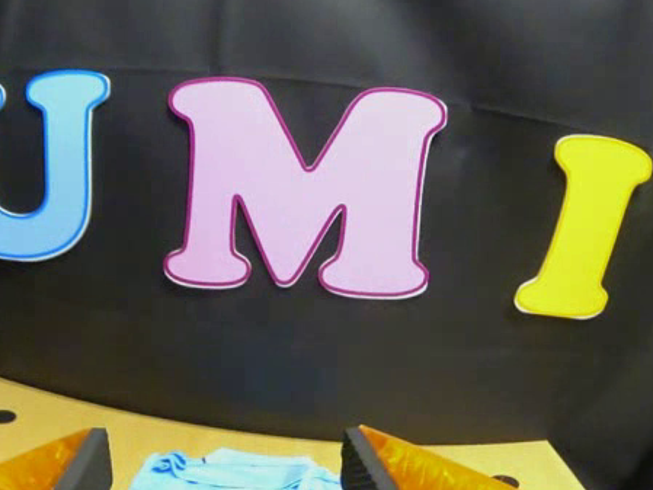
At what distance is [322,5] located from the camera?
585mm

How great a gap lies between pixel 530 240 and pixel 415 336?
0.230 m

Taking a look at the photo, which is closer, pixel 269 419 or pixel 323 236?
pixel 323 236

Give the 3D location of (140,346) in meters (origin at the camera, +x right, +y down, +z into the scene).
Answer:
(-0.284, 0.185, 0.669)

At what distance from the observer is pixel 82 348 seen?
26.58 inches

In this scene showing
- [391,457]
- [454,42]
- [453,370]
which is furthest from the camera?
[453,370]

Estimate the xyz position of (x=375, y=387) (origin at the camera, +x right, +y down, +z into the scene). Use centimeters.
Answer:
(8.5, 25.0, 69.5)

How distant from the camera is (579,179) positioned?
2.035 feet

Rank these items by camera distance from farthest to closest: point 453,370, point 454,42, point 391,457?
point 453,370 → point 454,42 → point 391,457

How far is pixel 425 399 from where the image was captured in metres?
0.704

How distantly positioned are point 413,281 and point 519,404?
0.340 m

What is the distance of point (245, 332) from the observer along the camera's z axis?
65.8 cm

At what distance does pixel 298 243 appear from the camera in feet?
2.040

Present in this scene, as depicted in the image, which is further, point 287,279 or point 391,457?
point 287,279

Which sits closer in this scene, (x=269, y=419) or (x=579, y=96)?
(x=579, y=96)

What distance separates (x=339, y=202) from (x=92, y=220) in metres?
0.359

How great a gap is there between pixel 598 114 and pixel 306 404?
68.9 centimetres

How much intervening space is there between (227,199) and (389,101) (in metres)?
0.269

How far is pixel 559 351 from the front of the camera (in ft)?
2.230

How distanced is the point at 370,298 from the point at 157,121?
41.0 cm

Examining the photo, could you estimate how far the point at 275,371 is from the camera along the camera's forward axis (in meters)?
0.684

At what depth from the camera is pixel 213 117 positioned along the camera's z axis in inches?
23.58

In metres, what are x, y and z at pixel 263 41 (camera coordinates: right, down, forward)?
(-0.076, -0.323, 0.592)
